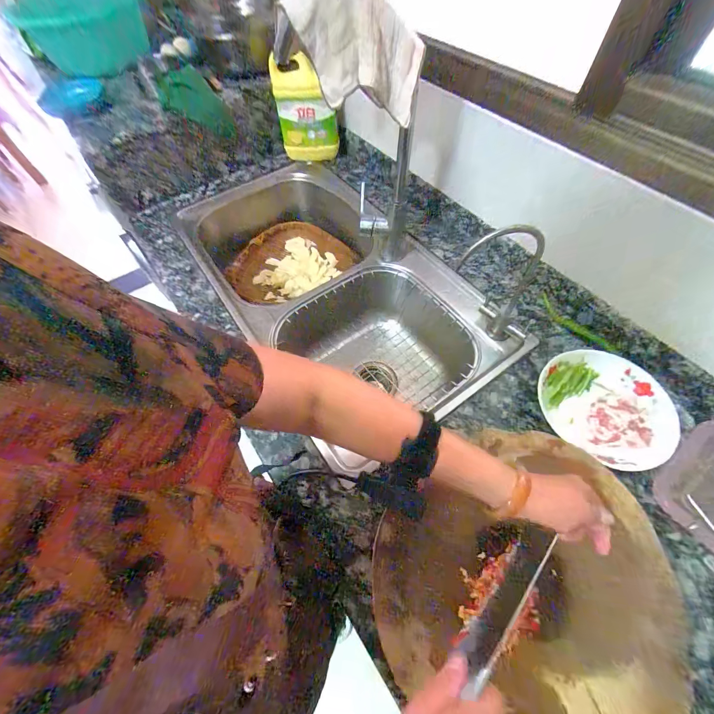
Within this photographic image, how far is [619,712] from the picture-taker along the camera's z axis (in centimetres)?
30.5

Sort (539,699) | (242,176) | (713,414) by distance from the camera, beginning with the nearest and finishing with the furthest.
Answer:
(539,699), (713,414), (242,176)

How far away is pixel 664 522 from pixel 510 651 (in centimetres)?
28.4

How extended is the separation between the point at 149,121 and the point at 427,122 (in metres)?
0.659

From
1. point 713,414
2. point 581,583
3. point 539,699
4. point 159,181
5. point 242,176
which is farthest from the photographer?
point 242,176

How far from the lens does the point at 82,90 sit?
793 mm

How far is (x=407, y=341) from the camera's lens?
0.747 metres

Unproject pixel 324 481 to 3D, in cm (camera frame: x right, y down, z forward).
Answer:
(-4.7, 18.1, 46.8)

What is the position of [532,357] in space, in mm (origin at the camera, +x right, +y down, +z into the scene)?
(310, 1, 570)

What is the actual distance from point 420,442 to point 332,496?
21.0 centimetres

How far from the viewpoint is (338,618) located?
0.378 m

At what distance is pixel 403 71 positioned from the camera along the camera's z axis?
1.652 feet

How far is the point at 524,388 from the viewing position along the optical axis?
0.535 metres

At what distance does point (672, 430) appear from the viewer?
46.1cm

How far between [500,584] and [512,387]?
29.0cm

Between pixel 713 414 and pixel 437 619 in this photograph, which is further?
pixel 713 414

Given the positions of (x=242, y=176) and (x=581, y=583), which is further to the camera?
(x=242, y=176)

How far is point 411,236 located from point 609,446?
1.852 ft

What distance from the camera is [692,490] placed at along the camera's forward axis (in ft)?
1.386

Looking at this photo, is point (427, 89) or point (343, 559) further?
point (427, 89)

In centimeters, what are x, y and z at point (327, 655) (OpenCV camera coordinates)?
(-3.3, 32.7, 35.4)

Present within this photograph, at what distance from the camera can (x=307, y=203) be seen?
94.4cm

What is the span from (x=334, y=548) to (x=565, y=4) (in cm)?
70.6
